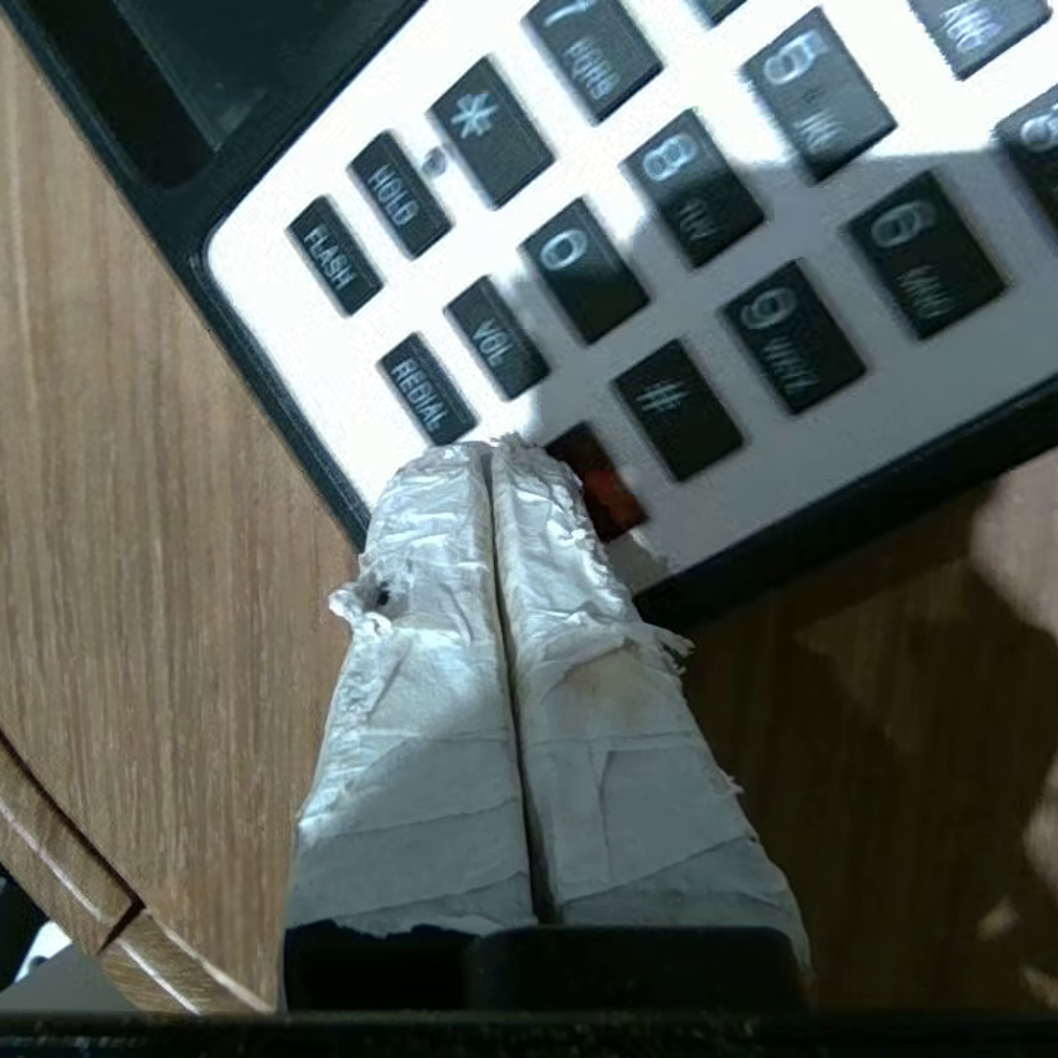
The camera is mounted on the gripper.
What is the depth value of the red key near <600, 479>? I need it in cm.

11.6

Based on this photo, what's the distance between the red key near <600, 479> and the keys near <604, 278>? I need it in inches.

0.9

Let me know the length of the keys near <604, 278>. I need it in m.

0.014

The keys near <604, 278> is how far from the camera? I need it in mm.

109

